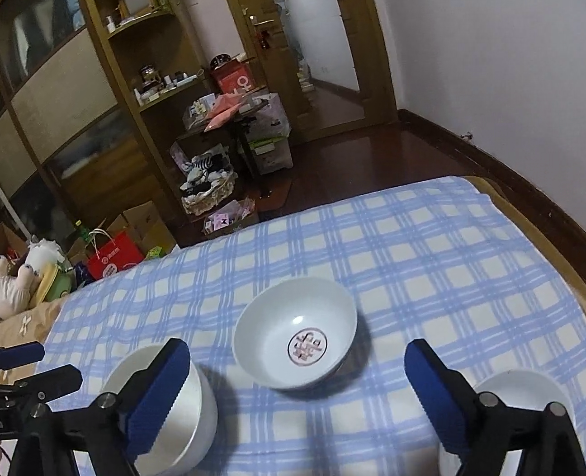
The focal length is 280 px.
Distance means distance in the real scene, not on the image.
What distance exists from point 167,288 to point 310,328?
24.6cm

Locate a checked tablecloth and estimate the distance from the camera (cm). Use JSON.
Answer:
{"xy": [434, 280], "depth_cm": 27.0}

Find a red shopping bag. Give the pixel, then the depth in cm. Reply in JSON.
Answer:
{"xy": [113, 253], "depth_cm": 96.4}

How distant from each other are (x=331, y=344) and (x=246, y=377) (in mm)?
90

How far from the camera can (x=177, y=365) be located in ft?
0.306

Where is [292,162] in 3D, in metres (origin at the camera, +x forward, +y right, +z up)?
(1.727, -0.005, 0.483)

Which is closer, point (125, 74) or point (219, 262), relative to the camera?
point (219, 262)

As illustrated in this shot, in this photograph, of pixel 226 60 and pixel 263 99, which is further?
pixel 226 60

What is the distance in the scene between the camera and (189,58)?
1.157 meters

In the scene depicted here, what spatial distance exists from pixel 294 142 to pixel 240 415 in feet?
6.278

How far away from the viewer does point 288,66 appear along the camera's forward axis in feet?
5.193

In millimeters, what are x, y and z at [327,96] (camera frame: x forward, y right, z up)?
(1820, 242, 1030)

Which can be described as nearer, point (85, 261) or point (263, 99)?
point (85, 261)

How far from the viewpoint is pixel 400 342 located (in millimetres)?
230

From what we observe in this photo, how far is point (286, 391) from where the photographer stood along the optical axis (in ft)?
0.742

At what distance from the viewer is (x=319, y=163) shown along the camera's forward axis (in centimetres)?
161.9

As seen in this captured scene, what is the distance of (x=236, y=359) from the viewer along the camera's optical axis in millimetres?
218

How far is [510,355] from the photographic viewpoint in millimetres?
179

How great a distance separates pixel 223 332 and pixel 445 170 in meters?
1.402
